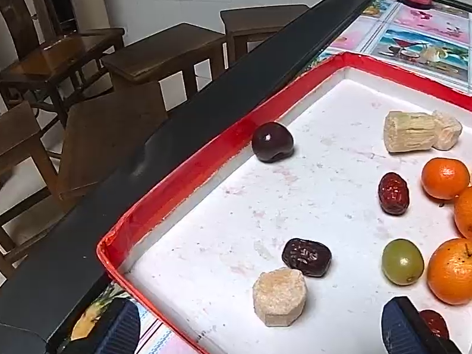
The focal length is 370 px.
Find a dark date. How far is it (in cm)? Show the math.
Pixel: (309, 258)
Edge pixels: (284, 249), (329, 264)
Size in the image = sqrt((329 - 284)^2 + (264 - 249)^2) = 47 px
Physical size: about 2.6 cm
Depth = focal length * physical size / size in the image = 370 * 2.6 / 47 = 20.5 cm
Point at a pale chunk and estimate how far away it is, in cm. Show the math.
Pixel: (279, 292)
Edge pixels: (279, 269), (279, 326)
Size in the image = 326 - 269 = 57 px
Physical size: about 2.8 cm
Depth = focal length * physical size / size in the image = 370 * 2.8 / 57 = 18.2 cm
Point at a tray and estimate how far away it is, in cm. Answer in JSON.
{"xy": [190, 249], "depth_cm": 21.7}
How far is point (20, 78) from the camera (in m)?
1.086
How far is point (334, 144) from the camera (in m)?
0.281
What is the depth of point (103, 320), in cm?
9.4
